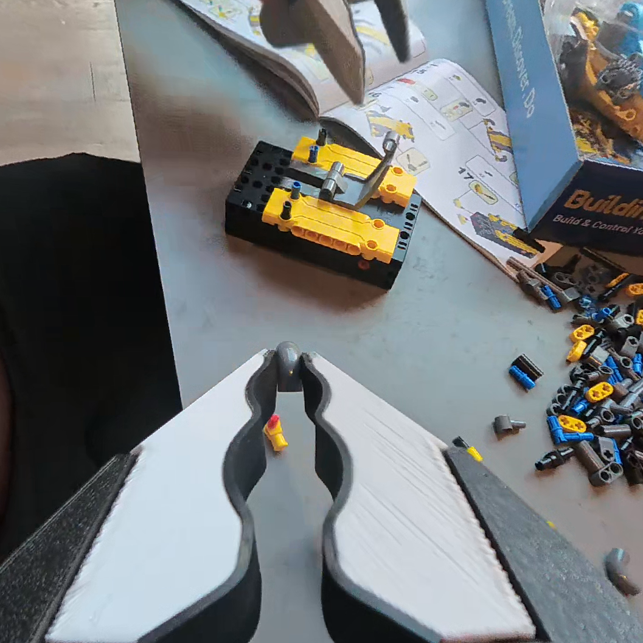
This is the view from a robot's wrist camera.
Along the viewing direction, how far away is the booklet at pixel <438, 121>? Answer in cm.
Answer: 39.3 cm.
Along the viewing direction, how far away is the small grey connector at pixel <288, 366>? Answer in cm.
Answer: 15.4 cm.
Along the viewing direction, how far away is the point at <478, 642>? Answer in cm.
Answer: 5.8 cm.
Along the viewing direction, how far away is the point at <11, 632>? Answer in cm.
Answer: 5.5 cm.
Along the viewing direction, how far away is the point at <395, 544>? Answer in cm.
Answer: 7.2 cm.
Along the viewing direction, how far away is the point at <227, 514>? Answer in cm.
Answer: 7.6 cm.
